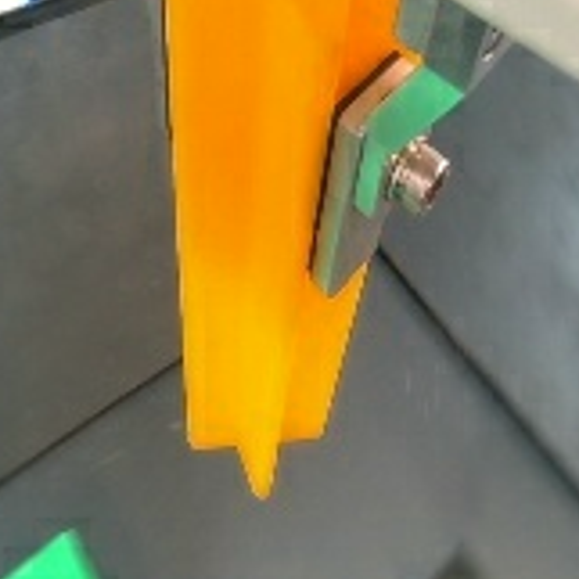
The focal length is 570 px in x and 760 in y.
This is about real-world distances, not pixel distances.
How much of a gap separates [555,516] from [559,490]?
1.7 centimetres

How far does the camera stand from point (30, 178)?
36.4 centimetres

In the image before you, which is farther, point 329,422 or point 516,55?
point 516,55

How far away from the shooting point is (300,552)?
15.27 inches

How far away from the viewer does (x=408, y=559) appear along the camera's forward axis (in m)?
0.399

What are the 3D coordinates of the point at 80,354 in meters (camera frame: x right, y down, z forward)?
(-0.151, 0.035, 0.393)

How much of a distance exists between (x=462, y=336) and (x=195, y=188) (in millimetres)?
380

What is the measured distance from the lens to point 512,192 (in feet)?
1.552

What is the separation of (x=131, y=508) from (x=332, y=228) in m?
0.294

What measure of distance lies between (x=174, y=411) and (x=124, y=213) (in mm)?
118

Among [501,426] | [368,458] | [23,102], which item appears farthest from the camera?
[501,426]

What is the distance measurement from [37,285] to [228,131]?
0.921ft

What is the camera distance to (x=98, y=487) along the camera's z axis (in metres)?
0.384

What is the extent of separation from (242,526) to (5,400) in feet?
0.578

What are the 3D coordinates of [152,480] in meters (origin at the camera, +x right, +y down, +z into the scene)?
(-0.098, 0.102, 0.393)

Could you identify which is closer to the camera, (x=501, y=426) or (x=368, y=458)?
(x=368, y=458)

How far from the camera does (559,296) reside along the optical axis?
45.4 cm

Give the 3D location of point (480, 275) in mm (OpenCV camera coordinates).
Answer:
(156, -9, 486)

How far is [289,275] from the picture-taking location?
156mm

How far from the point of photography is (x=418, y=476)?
0.431m

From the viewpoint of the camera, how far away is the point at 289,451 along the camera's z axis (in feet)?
1.388

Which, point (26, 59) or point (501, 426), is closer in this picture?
point (26, 59)

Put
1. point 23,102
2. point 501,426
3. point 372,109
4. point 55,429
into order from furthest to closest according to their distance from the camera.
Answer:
point 501,426 → point 55,429 → point 23,102 → point 372,109
